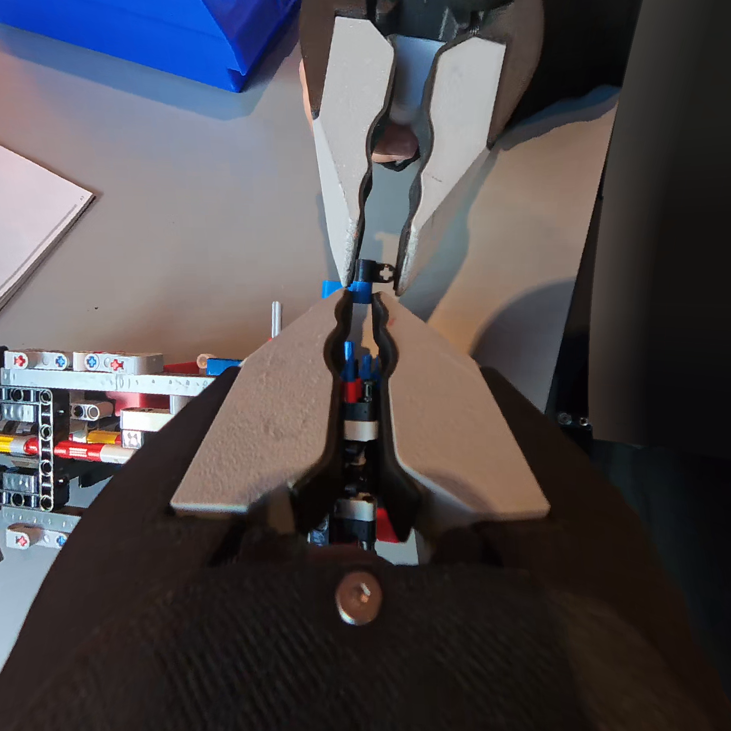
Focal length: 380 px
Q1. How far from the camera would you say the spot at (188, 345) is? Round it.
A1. 24 centimeters.

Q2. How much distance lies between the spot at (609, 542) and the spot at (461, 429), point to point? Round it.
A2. 3 centimeters.

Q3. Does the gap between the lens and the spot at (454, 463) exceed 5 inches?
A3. No.

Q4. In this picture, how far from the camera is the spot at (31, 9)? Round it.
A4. 27 centimeters.

